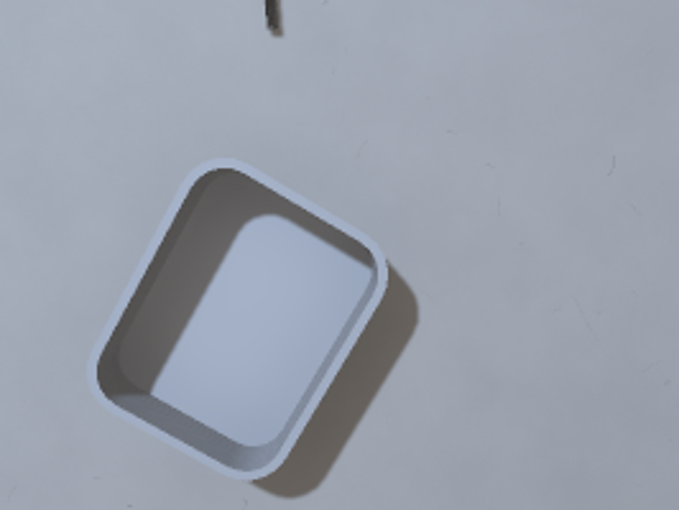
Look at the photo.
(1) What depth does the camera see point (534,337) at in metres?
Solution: about 0.423 m
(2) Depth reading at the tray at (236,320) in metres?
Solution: about 0.415 m
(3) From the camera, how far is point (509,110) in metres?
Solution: about 0.417 m
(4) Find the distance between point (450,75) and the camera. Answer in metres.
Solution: about 0.416 m
